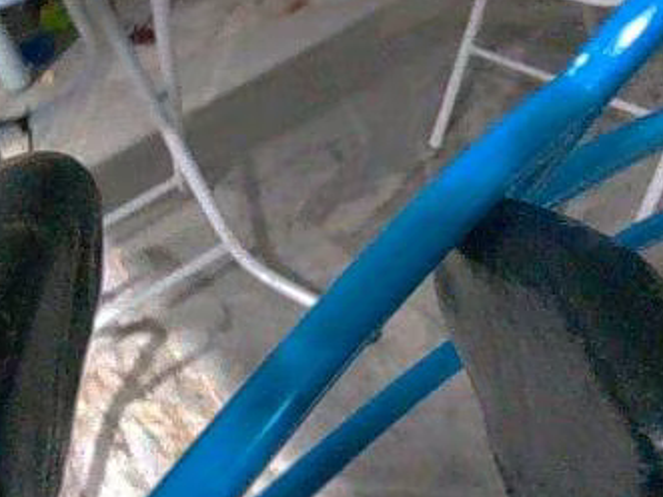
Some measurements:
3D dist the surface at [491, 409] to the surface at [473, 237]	0.8 inches
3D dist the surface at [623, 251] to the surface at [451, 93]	56.3 inches
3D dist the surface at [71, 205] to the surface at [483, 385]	2.0 inches
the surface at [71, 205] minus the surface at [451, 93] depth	-54.4 inches
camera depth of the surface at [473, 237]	3.6 inches
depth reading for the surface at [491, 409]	3.8 inches
